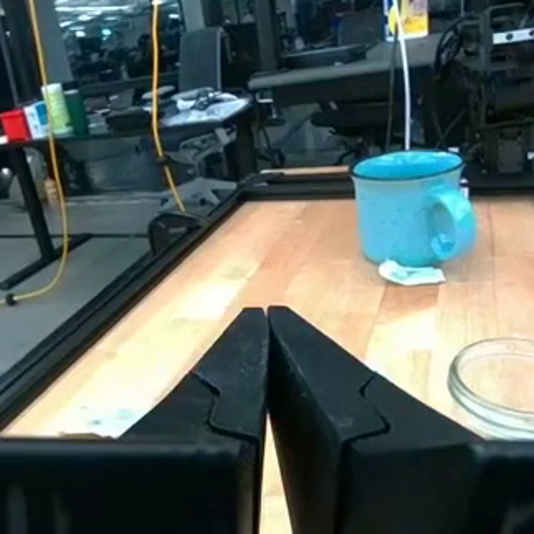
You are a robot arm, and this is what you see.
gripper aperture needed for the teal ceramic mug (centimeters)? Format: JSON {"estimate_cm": 10.2}
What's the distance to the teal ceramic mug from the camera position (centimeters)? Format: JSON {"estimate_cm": 50.4}
